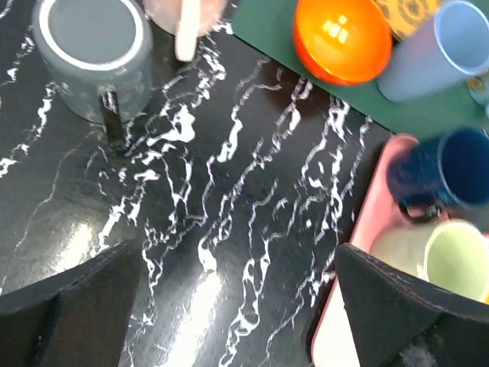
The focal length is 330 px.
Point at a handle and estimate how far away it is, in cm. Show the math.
Location: (189, 19)
Endpoints: (177, 28), (198, 32)
Size in the image = √((198 - 177)² + (32 - 28)²) = 21 px
Actual size ≈ 1.9 cm
Depth = focal length · actual size / size in the image = 330 · 1.9 / 21 = 29.9 cm
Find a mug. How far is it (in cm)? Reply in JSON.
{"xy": [452, 170], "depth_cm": 39.5}
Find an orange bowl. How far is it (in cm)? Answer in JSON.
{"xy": [342, 38], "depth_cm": 37.3}
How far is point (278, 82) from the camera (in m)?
0.38
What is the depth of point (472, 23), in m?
0.34
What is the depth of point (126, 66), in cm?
25.1
